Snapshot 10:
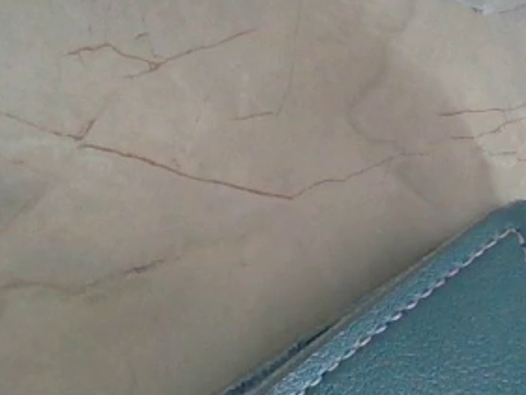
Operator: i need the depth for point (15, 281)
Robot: Roughly 8.3 cm.
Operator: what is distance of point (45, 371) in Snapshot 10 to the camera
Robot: 8.4 cm, roughly.
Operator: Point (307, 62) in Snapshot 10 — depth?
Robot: I'd say 11.0 cm.
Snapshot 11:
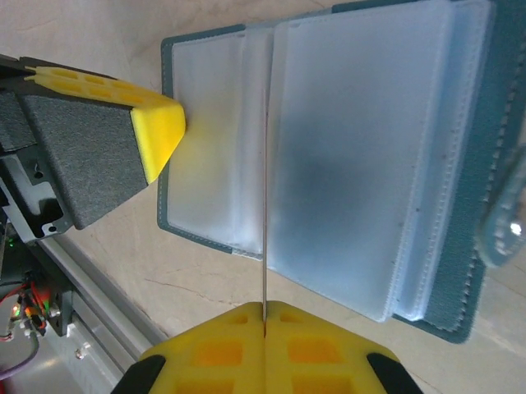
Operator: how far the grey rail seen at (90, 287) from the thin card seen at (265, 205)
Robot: Close to 23.1 cm.
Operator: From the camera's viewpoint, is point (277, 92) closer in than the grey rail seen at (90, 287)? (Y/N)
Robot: Y
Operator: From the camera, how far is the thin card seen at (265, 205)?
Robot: Somewhere near 13.3 cm.
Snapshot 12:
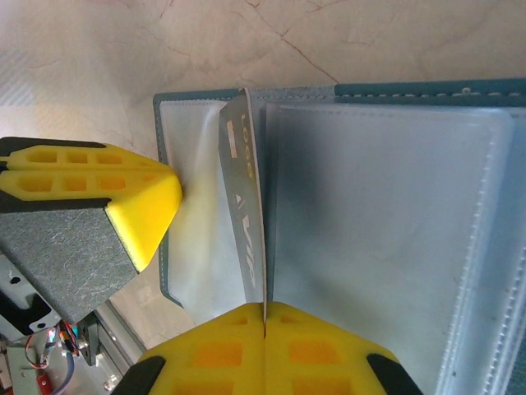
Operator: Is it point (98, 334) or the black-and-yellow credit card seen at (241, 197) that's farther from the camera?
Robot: That would be point (98, 334).
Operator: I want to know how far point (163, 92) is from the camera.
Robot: 14.8 cm from the camera.
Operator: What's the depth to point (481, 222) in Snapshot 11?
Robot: Its depth is about 9.5 cm.
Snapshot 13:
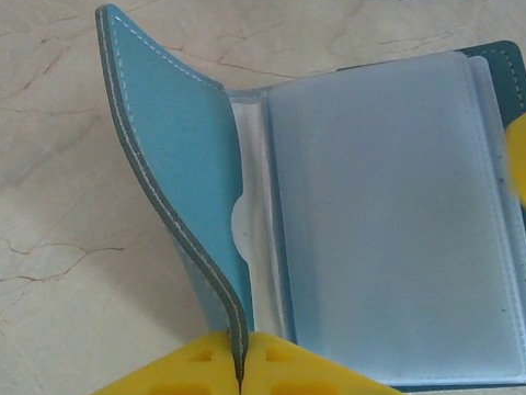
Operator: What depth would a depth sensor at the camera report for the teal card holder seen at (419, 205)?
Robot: That's 12.8 cm.
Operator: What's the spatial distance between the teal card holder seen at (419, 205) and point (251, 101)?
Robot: They're about 6.7 cm apart.
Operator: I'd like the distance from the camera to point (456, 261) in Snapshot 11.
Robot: I'd say 9.8 cm.
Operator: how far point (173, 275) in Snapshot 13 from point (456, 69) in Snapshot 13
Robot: 10.9 cm or so.
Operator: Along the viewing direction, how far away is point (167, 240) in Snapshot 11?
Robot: Roughly 20.1 cm from the viewpoint.
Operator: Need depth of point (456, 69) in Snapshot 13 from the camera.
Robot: Estimated at 13.5 cm.
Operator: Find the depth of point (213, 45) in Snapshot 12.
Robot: Maybe 11.9 cm.
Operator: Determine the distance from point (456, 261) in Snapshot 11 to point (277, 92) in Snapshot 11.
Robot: Around 8.4 cm, point to point.
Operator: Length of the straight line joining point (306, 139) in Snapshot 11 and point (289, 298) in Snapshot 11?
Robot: It's about 7.6 cm.
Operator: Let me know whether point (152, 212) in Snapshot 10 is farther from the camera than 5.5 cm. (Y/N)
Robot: Y
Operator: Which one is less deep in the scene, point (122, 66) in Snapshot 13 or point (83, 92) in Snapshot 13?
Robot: Point (122, 66) in Snapshot 13 is closer.
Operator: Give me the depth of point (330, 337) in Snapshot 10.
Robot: Its depth is about 9.0 cm.
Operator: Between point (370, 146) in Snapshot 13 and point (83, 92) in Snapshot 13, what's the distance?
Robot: It's about 10.0 cm.
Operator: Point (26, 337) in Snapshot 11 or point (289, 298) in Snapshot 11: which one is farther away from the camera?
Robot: My answer is point (26, 337) in Snapshot 11.
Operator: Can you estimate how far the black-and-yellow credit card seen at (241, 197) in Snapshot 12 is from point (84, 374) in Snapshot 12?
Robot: Approximately 41.9 cm.
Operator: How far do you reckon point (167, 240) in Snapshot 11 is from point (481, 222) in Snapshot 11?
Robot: Roughly 16.3 cm in a straight line.
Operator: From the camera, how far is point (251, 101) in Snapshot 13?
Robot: About 15.3 cm.
